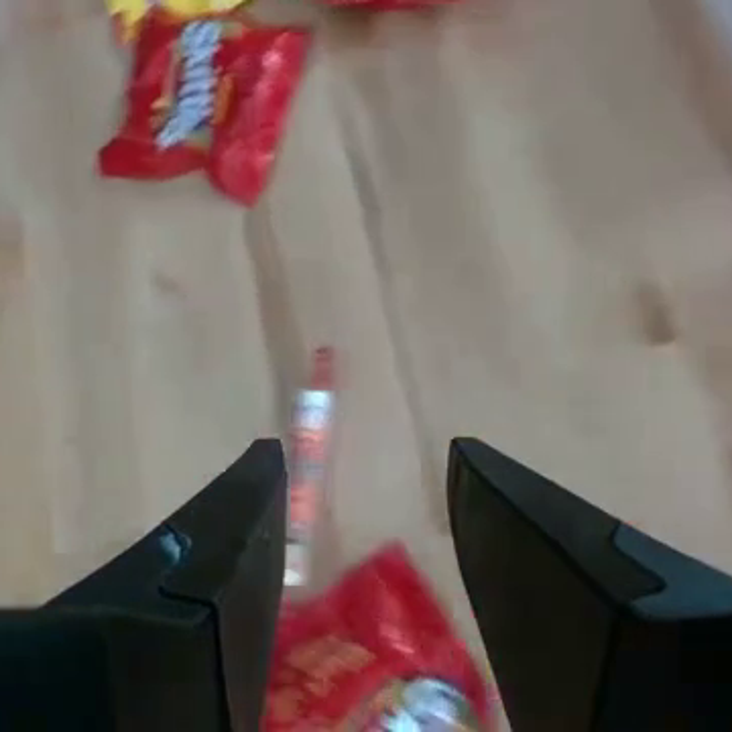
Is the red packet seen at (364, 661) outside the sphere of radius 20 cm centered on the gripper fingertips? (Y/N) -> N.
Would you say the thin stick seen at (308, 458) sits to the left of the gripper? (Y/N) -> Y.
Up or down in the image: which way must the thin stick seen at (308, 458) move to reach the red packet seen at (364, 661)? -> down
